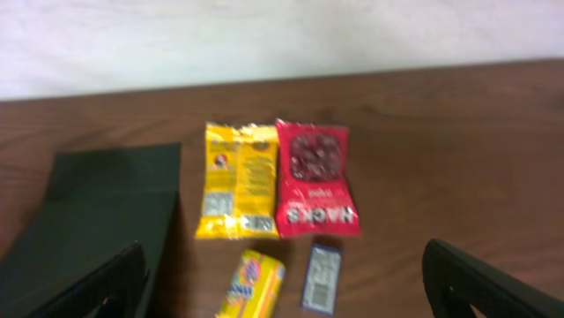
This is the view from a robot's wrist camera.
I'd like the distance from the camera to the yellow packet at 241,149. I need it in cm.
41.8cm.
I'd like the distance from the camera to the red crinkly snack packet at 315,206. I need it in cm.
38.4cm.
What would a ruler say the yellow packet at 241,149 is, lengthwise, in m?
0.162m.
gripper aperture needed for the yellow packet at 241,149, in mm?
98mm.
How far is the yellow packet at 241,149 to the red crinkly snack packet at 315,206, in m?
0.133m.
